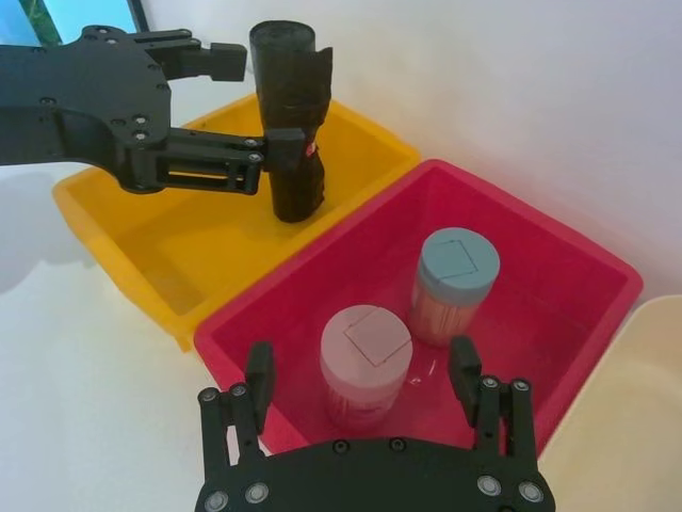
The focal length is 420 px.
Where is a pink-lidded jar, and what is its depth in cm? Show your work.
Pixel: (366, 345)
Edge pixels: (321, 366), (409, 366)
Apparent size = 409 - 321 = 88 px
Real size: about 4.7 cm
Depth = focal length * real size / apparent size = 420 * 4.7 / 88 = 22.4 cm
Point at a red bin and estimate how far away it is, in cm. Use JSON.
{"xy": [598, 287], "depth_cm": 30.2}
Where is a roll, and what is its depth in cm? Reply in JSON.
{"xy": [287, 75], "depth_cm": 27.2}
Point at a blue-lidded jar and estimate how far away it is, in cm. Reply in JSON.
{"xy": [455, 268], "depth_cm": 26.3}
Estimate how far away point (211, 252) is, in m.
0.375
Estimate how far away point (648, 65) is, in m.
0.267
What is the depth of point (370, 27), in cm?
39.5
